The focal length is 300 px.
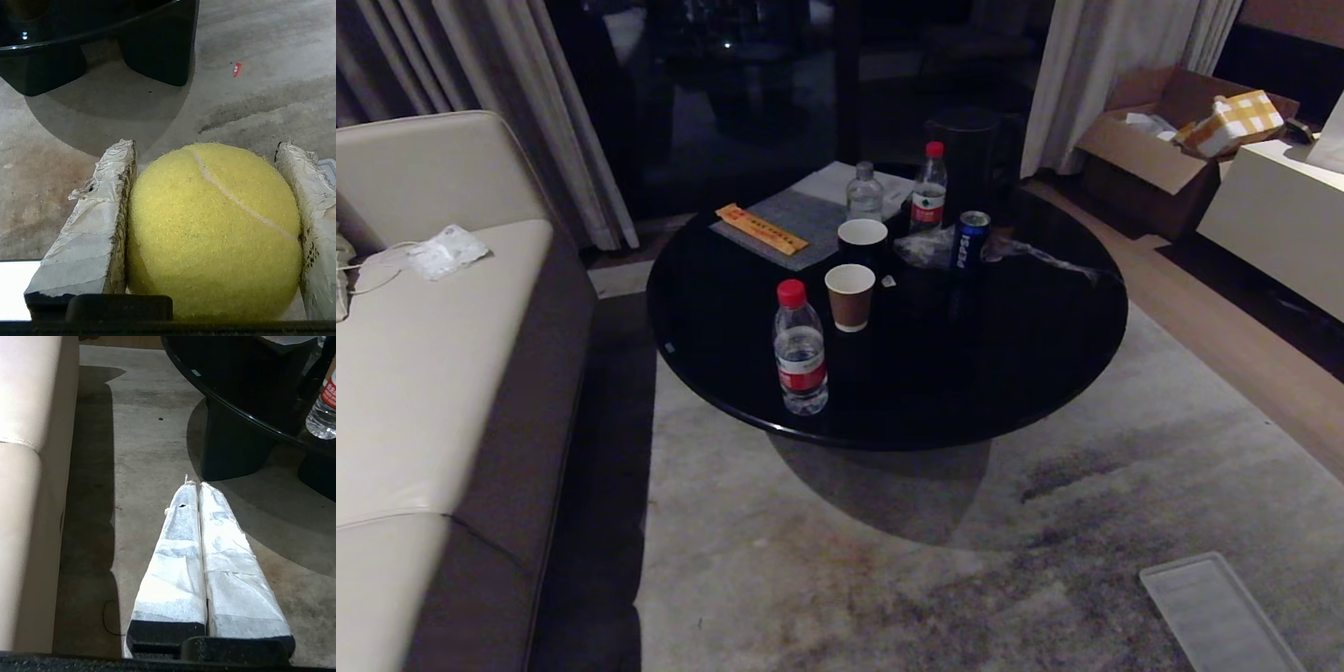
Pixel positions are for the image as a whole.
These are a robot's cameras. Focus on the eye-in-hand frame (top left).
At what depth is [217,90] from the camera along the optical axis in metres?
0.94

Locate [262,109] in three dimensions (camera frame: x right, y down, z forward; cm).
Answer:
(28.3, -17.5, 88.4)

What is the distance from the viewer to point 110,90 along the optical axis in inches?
38.96

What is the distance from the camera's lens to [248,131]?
0.85 meters

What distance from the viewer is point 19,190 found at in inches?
33.46

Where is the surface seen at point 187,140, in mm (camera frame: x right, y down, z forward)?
(57, -79, 859)

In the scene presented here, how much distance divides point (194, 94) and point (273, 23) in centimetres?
43.9

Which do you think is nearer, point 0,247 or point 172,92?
point 0,247

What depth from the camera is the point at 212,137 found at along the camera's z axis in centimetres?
84.5

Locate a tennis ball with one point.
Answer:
[213, 229]

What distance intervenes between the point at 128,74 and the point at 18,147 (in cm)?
41.6

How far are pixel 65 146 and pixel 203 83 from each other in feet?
1.54

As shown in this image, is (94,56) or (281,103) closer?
(281,103)

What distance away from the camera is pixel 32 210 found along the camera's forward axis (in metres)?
0.81

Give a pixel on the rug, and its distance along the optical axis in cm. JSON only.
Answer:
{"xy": [301, 102], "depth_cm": 87.9}

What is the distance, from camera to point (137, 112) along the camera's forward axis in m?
0.93

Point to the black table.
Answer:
(36,37)

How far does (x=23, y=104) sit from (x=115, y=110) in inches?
12.45

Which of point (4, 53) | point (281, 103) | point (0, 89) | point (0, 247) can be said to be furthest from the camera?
point (0, 89)

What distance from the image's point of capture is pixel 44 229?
784 mm
